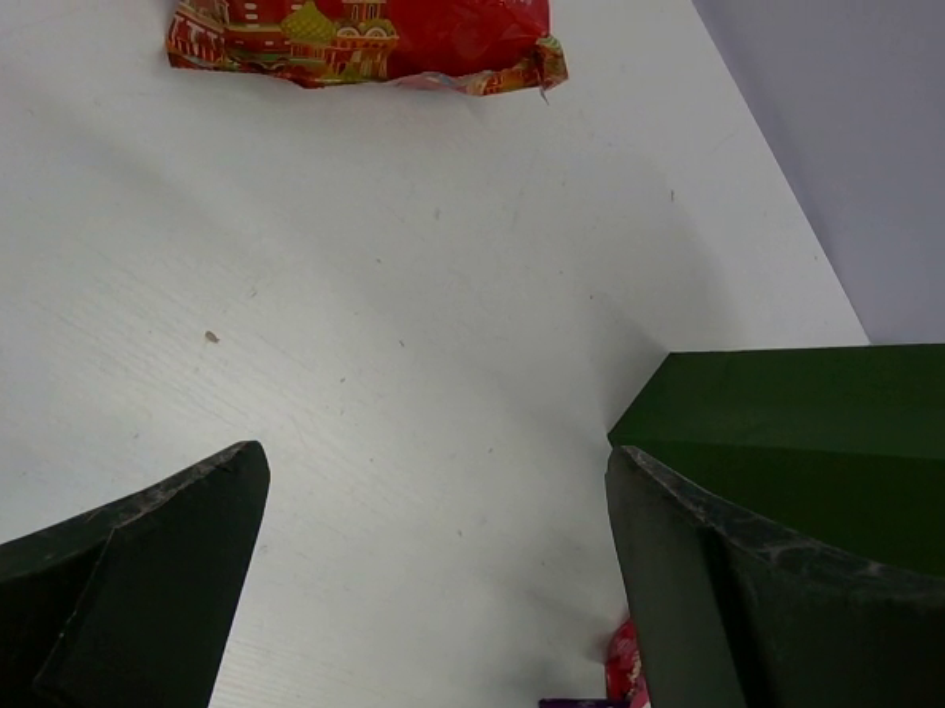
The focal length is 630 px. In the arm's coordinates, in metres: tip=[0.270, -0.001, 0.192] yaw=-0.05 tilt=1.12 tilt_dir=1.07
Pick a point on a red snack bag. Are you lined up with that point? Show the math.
Red snack bag: pixel (470, 46)
Spot straight below the gripper: (187, 440)
Gap right in the image ≈ 0.104 m
Gap up in the image ≈ 0.194 m
Image right, in the arm's axes = (cos(yaw), sin(yaw)) = (cos(-0.05), sin(-0.05)) = (0.999, -0.050)
Image up, in the arm's axes = (-sin(yaw), cos(yaw)) = (0.050, 0.999)
Move = gap right × image right + gap up × image up = 0.104 × (0.999, -0.050) + 0.194 × (0.050, 0.999) = (0.114, 0.189) m
New position = tip + move = (0.270, -0.001) + (0.114, 0.189) = (0.384, 0.188) m
Length of the move = √(0.114² + 0.189²) = 0.221 m
Lined up (within 0.02 m)? 0.221 ≥ 0.02, so no
